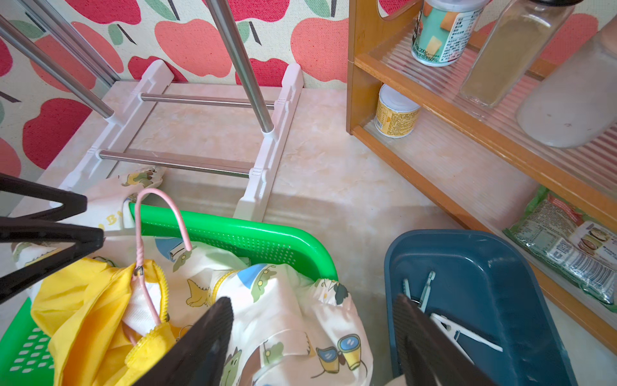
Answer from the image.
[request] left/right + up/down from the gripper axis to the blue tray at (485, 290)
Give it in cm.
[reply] 24.0 centimeters to the right, then 16.5 centimeters down.
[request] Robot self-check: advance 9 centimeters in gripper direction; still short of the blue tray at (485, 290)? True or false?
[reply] True.
